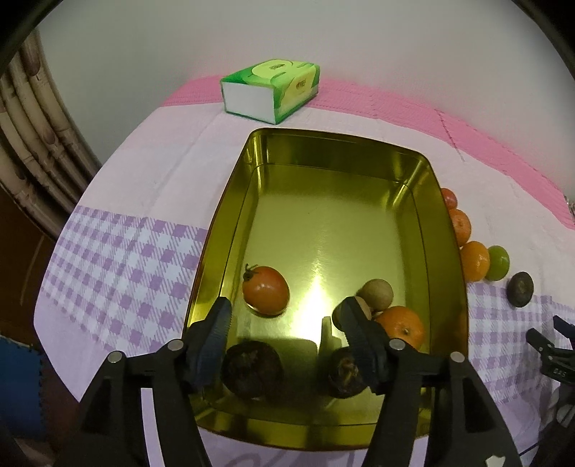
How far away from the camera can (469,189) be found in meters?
0.22

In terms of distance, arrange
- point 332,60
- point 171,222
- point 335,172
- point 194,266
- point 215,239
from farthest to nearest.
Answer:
point 332,60 > point 335,172 > point 171,222 > point 194,266 > point 215,239

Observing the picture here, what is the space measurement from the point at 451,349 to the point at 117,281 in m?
0.28

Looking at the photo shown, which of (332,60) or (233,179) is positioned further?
(332,60)

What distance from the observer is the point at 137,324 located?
148 millimetres

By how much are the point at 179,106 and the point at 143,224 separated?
0.27m

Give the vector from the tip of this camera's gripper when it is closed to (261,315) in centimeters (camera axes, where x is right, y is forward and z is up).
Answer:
(-1.8, 2.4, -1.7)

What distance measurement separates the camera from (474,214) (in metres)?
0.20

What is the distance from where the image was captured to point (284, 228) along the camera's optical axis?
0.618ft

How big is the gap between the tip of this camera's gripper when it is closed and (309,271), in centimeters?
4.6

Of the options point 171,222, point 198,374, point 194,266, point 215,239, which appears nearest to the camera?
point 198,374

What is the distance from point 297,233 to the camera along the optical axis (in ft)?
0.61

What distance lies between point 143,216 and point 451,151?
44.0 centimetres

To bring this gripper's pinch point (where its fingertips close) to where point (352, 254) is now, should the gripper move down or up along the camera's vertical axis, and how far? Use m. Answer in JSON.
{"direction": "up", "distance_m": 0.026}

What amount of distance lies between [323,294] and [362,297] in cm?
3.0

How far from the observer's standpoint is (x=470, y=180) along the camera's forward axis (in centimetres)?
23.1

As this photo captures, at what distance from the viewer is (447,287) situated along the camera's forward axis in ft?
0.44

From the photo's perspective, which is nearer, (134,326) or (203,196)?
(134,326)

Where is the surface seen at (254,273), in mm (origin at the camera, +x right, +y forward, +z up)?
(-20, 143, -19)

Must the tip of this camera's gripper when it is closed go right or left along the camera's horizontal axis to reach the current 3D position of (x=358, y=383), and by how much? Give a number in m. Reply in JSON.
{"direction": "right", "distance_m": 0.046}

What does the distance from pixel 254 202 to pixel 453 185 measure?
0.835 ft

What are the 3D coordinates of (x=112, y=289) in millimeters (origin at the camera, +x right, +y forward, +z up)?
(-167, 162, -43)

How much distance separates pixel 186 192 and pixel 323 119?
0.697 feet

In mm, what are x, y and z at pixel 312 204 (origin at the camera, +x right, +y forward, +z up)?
(25, 201, 37)

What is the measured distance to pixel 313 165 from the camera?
0.22 m

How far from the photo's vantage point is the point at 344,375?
0.12m
